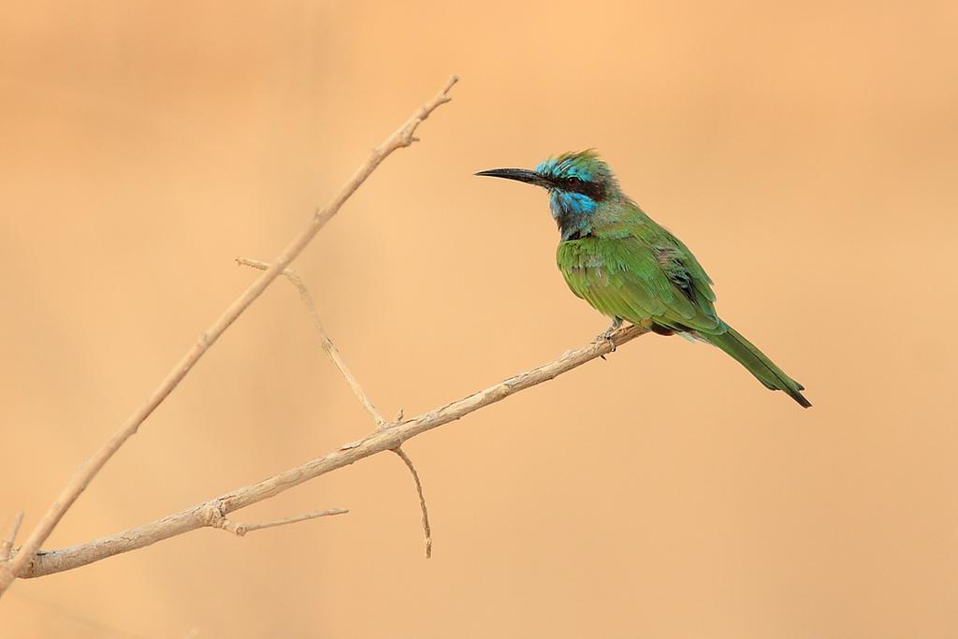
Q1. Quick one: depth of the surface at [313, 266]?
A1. 529 mm.

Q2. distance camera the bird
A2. 652 mm.

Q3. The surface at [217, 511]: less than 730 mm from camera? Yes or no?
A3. Yes.

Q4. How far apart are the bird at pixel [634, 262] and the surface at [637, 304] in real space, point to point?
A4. 25 mm.

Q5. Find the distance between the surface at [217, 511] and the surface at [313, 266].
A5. 139 mm.

